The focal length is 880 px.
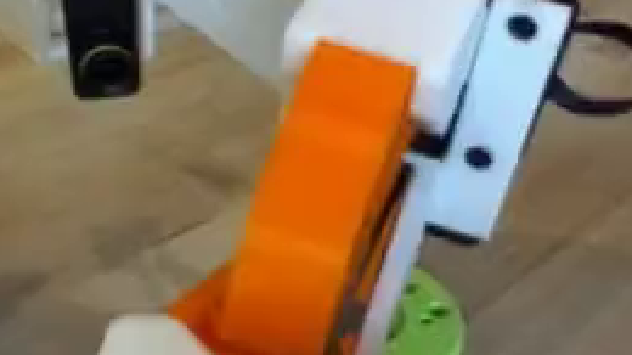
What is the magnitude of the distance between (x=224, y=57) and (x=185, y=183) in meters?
0.153

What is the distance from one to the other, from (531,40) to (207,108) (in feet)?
1.209

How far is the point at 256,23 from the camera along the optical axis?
0.931 feet

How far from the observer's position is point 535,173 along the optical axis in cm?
52.9

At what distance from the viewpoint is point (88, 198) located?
0.475 meters

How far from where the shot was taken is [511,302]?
43.1 centimetres

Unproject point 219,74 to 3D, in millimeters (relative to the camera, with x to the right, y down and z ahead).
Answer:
(-64, -69, 598)

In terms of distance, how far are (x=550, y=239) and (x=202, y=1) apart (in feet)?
0.848

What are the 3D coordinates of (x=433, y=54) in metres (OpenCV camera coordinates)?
(0.022, -0.022, 0.163)

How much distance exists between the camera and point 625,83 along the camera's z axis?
0.636 m

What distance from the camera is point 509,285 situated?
1.447 feet

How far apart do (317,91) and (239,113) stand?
419 mm

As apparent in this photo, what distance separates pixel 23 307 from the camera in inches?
15.81

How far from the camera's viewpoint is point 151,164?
1.657 ft

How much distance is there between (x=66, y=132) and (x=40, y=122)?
0.74 inches

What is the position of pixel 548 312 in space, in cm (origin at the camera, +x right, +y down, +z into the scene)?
(11.4, 6.6, 42.8)

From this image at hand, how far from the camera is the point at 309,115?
0.140 meters

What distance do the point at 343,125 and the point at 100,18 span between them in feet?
0.652
